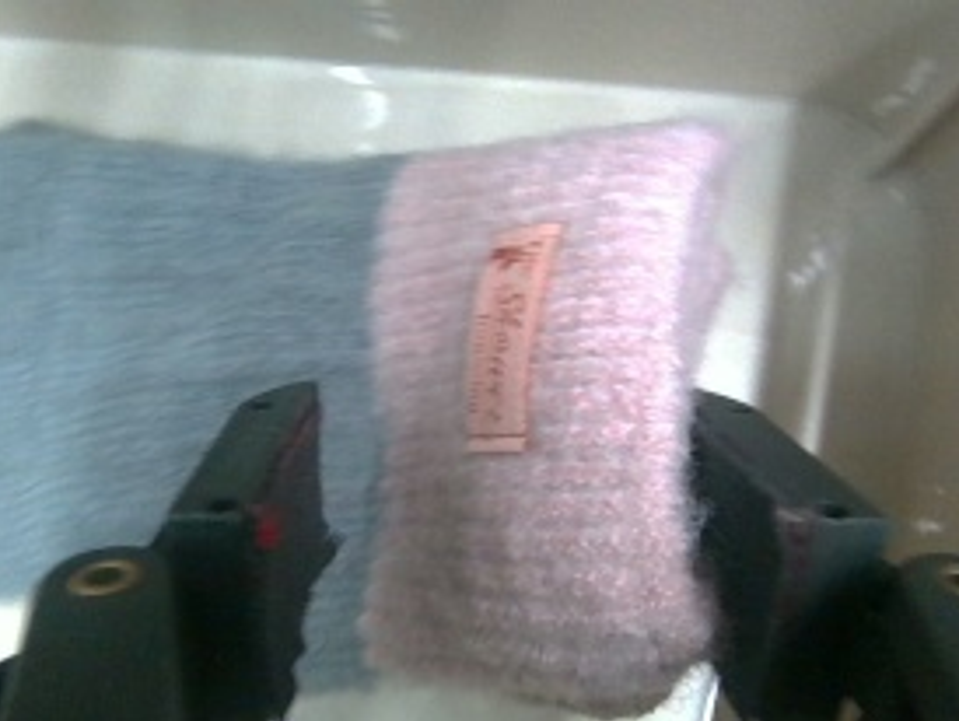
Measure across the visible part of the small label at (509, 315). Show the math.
True span: about 3.3 cm
Endpoints: (488, 449), (524, 228)
Span in pixels = sqrt((524 - 488)^2 + (449 - 228)^2) = 224 px
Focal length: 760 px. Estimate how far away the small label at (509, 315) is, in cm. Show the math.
Depth = focal length * true span / span in pixels = 760 * 3.3 / 224 = 11.2 cm
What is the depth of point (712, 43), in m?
0.133
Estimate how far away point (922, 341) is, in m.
0.134
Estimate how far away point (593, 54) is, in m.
0.142
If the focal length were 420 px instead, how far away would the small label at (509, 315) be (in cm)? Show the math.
Depth = focal length * true span / span in pixels = 420 * 3.3 / 224 = 6.2 cm
